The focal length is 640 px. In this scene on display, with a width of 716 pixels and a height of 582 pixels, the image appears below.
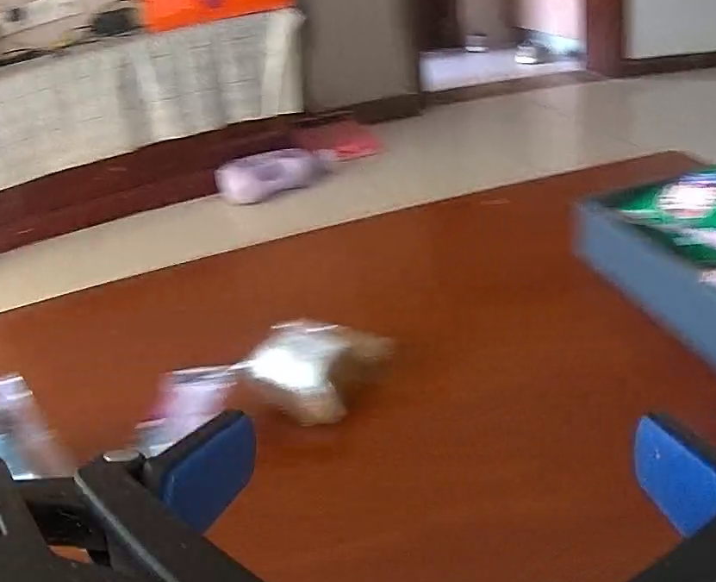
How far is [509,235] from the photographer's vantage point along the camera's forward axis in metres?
0.453

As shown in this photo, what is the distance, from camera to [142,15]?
1.939 metres

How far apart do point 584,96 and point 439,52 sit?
128.4 cm

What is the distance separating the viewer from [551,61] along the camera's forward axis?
2.988 metres

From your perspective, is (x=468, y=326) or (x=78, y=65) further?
(x=78, y=65)

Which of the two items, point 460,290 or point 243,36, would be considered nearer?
point 460,290

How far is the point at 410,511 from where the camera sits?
0.839ft

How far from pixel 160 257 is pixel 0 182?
0.633m

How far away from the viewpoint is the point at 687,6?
2.509 meters

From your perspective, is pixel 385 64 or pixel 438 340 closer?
pixel 438 340

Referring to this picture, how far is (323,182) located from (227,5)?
1.949 ft

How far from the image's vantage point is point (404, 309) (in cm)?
39.0

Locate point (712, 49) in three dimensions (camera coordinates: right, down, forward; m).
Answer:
(1.742, -1.213, 2.667)

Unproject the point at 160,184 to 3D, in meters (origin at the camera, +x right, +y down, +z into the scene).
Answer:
(-0.605, -0.317, 1.861)

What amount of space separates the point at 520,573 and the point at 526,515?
3.0 cm

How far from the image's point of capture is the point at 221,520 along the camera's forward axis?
264mm

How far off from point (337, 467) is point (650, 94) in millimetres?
2548

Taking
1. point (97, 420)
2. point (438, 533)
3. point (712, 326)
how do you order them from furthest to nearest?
point (97, 420) > point (712, 326) > point (438, 533)

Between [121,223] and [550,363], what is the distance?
173.7cm

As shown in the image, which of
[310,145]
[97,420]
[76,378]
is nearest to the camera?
[97,420]

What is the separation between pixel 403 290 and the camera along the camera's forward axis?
1.343ft

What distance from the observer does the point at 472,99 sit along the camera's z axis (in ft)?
8.116

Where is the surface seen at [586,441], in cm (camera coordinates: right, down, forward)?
(10.2, 6.9, 27.3)
